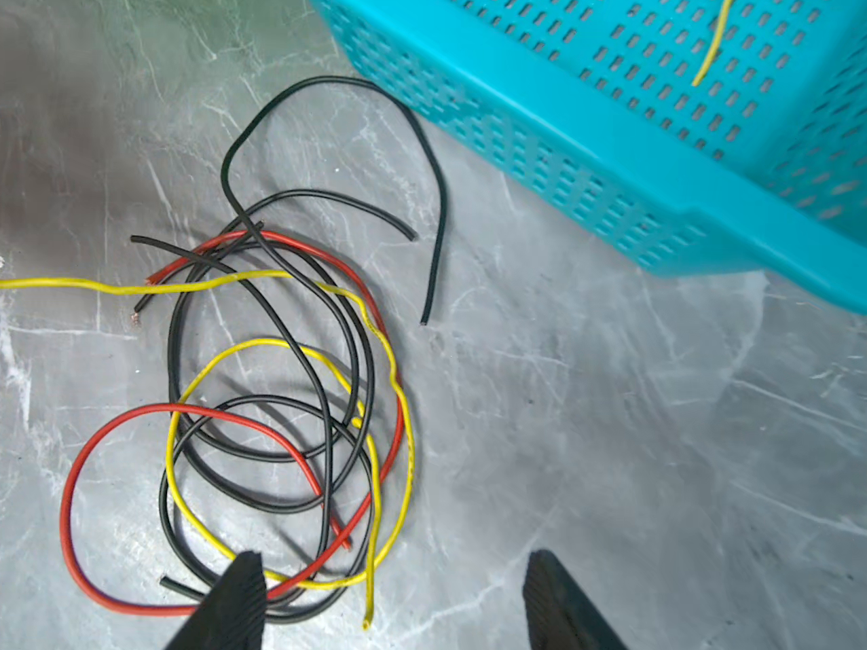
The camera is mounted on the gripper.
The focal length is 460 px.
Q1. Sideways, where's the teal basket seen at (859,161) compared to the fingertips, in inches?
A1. Lining my fingers up with the teal basket takes a sideways move of 5.7 in to the right.

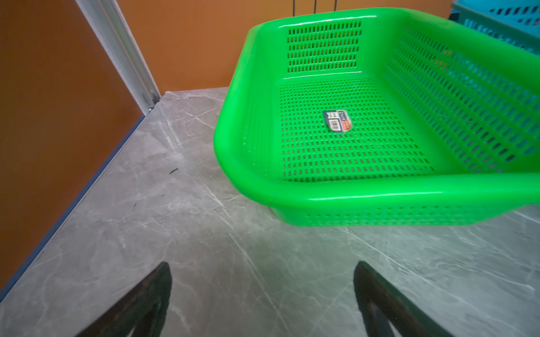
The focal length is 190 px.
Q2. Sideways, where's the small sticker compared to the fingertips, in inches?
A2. Lining my fingers up with the small sticker takes a sideways move of 4.4 in to the right.

